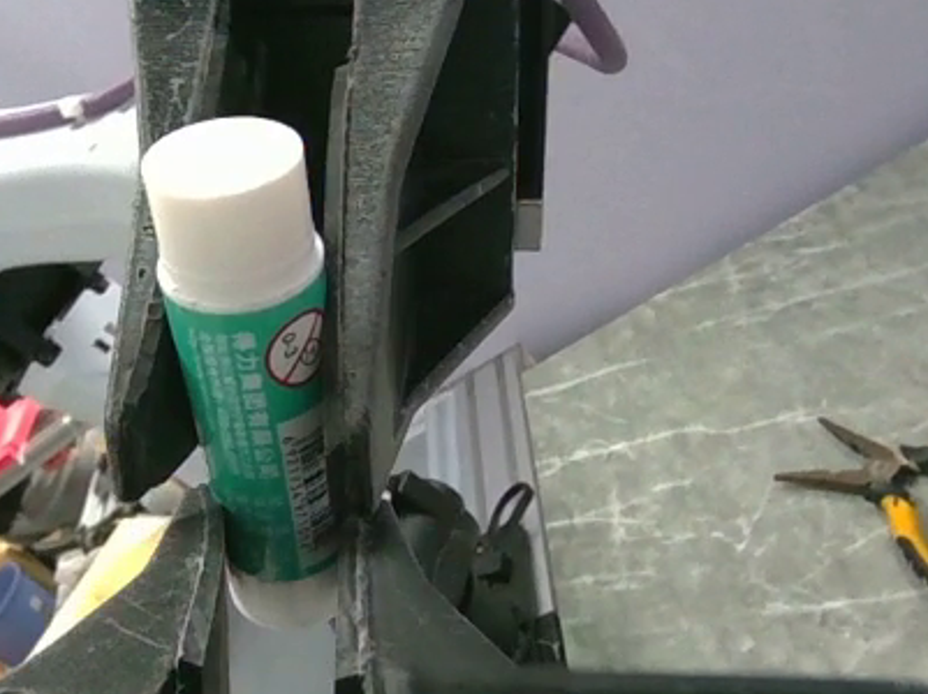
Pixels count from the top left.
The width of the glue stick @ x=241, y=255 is 0.016 m.
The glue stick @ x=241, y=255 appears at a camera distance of 0.107 m.
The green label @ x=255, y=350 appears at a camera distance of 0.113 m.
